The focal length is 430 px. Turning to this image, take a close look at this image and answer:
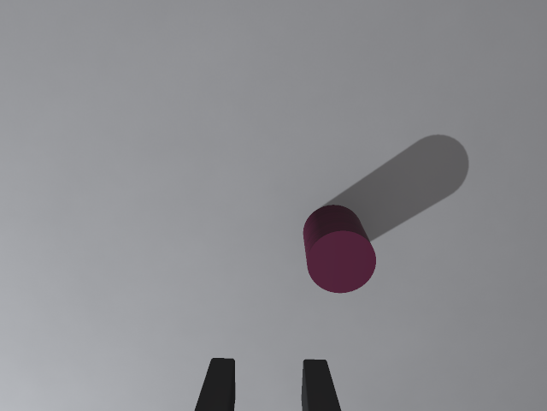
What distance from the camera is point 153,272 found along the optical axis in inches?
9.94

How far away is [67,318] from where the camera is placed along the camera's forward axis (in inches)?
10.37

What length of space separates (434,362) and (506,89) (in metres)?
0.165

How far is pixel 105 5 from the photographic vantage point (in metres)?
0.207

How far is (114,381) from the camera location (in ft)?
0.913

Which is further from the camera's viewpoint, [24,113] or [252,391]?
[252,391]

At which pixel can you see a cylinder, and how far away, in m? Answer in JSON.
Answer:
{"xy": [338, 249], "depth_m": 0.205}

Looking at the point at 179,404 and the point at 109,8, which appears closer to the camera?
the point at 109,8

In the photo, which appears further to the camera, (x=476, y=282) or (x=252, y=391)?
(x=252, y=391)

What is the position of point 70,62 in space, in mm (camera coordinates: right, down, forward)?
(-101, -71, 215)

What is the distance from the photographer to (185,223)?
9.53 inches

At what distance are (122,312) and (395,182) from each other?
0.176 metres

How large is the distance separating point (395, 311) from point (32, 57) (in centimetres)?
23.9

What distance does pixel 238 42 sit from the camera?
0.211m

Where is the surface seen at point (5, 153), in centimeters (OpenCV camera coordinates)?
(-14.2, -2.7, 23.1)

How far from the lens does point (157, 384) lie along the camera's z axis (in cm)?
27.8

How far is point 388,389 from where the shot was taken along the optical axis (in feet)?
0.909
